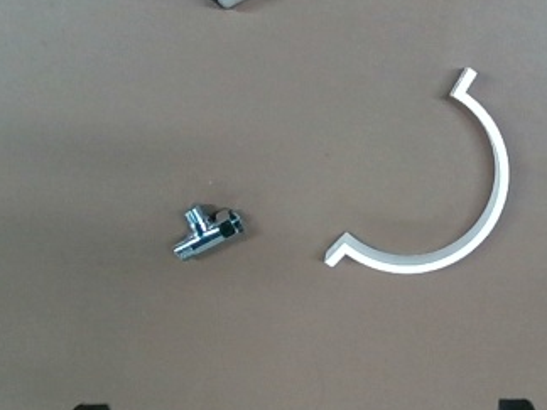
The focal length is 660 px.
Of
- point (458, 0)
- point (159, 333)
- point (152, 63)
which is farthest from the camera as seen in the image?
point (159, 333)

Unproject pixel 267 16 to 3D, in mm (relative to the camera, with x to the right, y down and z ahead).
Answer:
(-4, -152, 521)

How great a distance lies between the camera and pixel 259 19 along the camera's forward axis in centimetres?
52.2

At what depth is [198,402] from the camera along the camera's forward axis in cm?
60.2

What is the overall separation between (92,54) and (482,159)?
330 mm

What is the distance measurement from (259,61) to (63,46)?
16.2 centimetres

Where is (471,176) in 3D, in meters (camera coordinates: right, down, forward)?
(0.163, -0.024, 0.523)

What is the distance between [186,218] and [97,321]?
0.409 feet

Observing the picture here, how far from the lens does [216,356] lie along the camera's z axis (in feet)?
1.934

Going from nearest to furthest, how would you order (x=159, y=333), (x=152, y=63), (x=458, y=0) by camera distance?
(x=458, y=0) < (x=152, y=63) < (x=159, y=333)

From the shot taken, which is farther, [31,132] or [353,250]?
[31,132]

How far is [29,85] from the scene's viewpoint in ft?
1.841

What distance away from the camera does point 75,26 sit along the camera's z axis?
21.46 inches

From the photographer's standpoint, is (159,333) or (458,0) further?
(159,333)

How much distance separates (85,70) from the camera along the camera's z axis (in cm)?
55.2

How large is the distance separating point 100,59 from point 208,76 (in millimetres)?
90

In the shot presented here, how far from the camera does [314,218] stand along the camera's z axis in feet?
1.805

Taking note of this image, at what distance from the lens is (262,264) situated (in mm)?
565

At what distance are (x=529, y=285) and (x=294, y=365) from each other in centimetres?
21.3

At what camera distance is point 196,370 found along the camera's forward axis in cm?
59.5

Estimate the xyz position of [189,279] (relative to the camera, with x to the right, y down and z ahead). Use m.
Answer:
(-0.070, 0.063, 0.578)

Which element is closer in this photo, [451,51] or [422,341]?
[451,51]

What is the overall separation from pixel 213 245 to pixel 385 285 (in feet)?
0.487
